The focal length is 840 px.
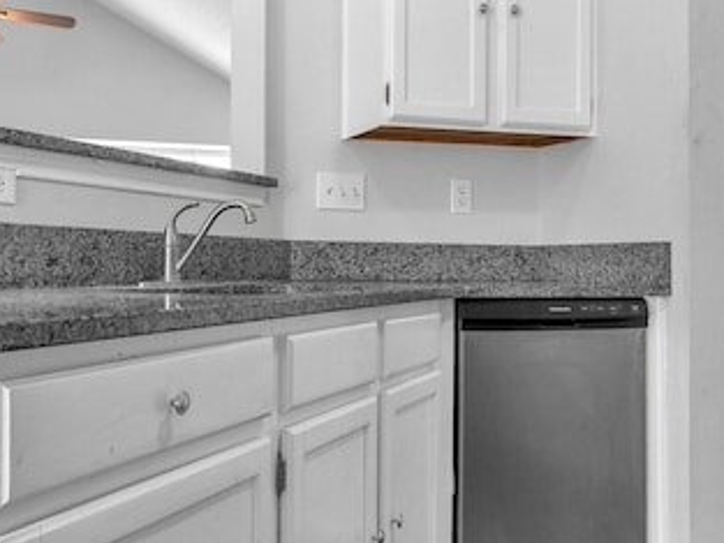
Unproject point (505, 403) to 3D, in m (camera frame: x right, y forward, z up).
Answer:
(0.36, 2.16, -0.33)

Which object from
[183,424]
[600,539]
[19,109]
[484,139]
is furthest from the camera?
[19,109]

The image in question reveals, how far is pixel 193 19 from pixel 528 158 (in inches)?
142

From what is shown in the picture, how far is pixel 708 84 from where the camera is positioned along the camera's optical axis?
2335mm

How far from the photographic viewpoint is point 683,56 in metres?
2.32

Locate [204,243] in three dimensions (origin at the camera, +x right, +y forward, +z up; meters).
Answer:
(-0.42, 2.21, 0.07)

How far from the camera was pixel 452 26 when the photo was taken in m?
2.43

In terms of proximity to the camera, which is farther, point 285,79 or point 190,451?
point 285,79

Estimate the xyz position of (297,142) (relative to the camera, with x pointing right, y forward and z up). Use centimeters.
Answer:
(-20, 256, 40)

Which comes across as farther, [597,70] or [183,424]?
[597,70]

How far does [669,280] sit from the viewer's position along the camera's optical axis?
2.35 meters

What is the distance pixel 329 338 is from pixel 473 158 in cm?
149

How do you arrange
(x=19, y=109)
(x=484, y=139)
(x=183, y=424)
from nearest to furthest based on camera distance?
(x=183, y=424)
(x=484, y=139)
(x=19, y=109)

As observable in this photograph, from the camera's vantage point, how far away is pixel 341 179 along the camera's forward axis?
8.60 ft

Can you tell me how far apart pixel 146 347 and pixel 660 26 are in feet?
6.36

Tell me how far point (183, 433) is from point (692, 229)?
172cm

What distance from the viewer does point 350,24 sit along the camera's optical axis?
2.55m

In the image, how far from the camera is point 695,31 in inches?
91.2

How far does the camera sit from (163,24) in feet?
20.0

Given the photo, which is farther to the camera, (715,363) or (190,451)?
(715,363)

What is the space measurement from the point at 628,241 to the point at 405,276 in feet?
2.17

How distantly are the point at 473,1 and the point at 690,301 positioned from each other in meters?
1.02

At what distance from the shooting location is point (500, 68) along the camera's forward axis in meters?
2.48
